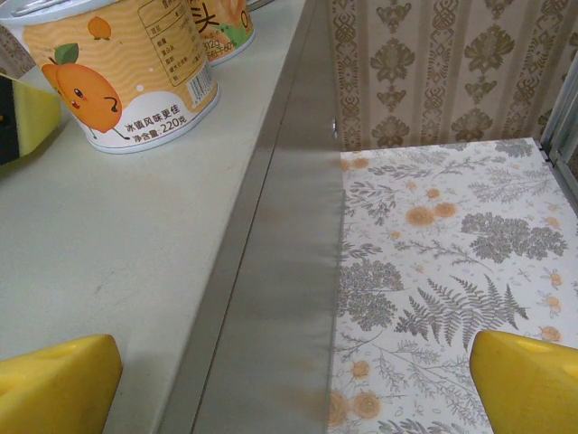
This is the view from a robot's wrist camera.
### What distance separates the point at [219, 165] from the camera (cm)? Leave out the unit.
14.6

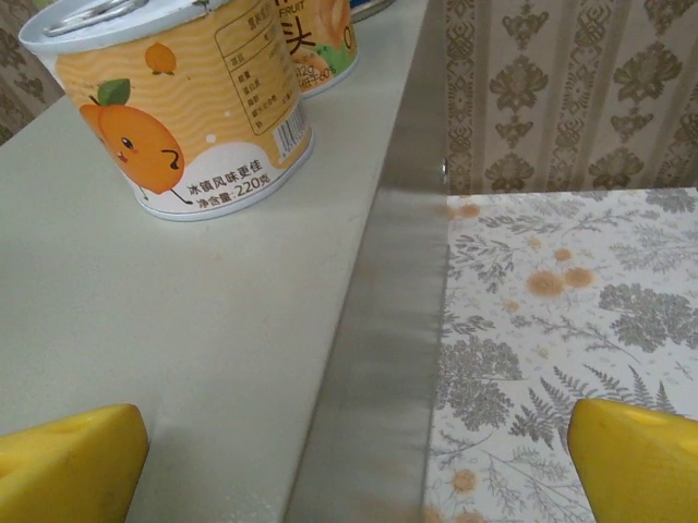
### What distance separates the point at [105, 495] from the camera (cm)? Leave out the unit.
8.0

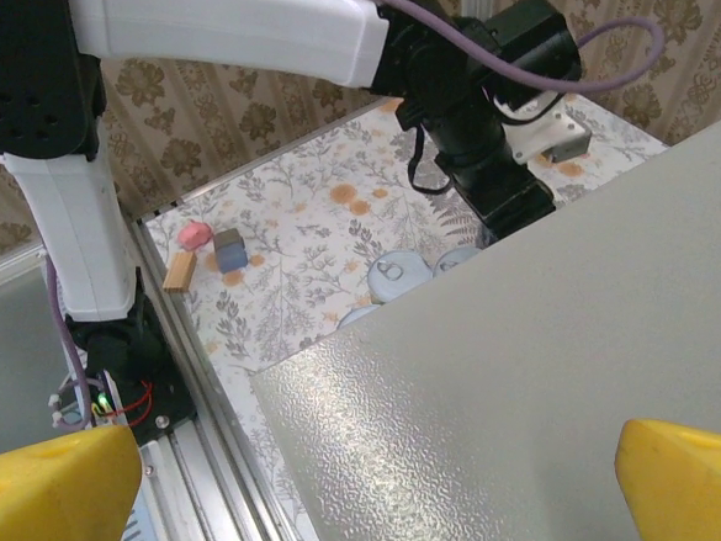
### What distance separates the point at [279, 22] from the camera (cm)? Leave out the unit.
29.1

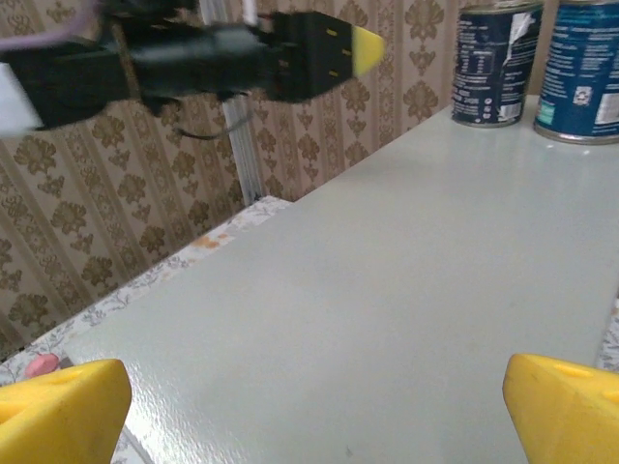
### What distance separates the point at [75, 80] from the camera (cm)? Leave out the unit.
28.1

